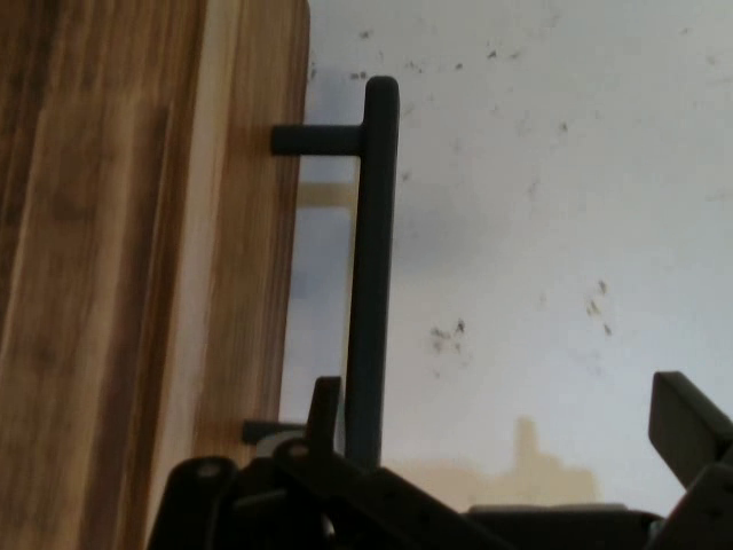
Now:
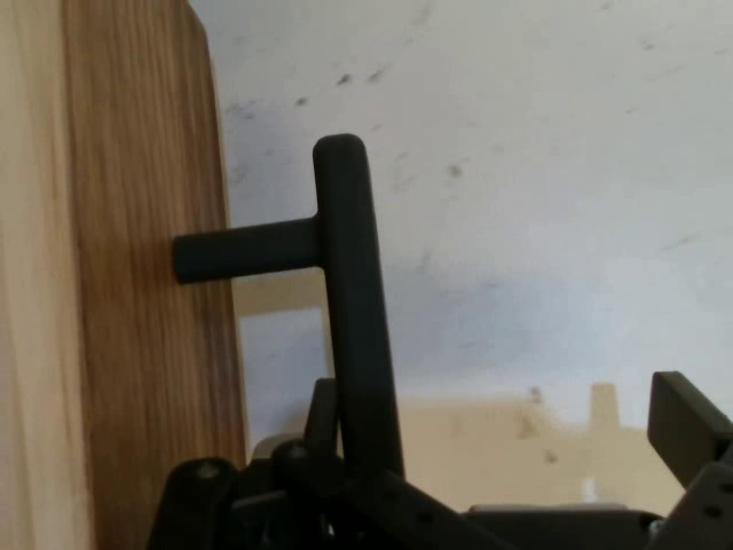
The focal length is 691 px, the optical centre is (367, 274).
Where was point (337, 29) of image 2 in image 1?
[494, 19]
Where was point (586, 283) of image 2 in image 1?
[648, 215]
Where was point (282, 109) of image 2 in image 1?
[446, 69]
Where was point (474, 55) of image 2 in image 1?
[591, 50]
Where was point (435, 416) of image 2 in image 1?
[525, 290]
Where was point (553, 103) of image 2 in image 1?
[643, 90]
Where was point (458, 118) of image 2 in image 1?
[573, 91]
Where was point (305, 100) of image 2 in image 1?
[464, 65]
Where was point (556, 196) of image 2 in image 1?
[635, 153]
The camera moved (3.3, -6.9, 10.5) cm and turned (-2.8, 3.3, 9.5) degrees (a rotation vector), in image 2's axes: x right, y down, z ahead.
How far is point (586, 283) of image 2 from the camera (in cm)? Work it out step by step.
Same point in image 1: (648, 215)
Lens distortion: small
With the camera's turn undone = (648, 215) rotated by (2.8, -3.3, -9.5) degrees = (589, 141)
Parallax in y = 141 - 283 = -142 px
Pixels from centre = 141 - 274 = -133 px
Depth = (focal length * move down - pixels from centre * move ahead) / parallax = (691 * (-6.9) - (-133) * 10.5) / (-142) = (-4767.9 - (-1396.5)) / (-142) = -3371.4 / (-142) = 23.7 cm
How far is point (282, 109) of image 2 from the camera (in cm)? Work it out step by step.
Same point in image 1: (446, 69)
Lens distortion: small
With the camera's turn undone = (446, 69) rotated by (2.8, -3.3, -9.5) degrees = (369, 25)
Parallax in x = 369 - 282 = 87 px
Pixels from centre = 369 - 367 = 2 px
Depth = (focal length * move right - pixels from centre * move ahead) / parallax = (691 * 3.3 - 2 * 10.5) / 87 = (2280.3 - 21) / 87 = 2259.3 / 87 = 26.0 cm
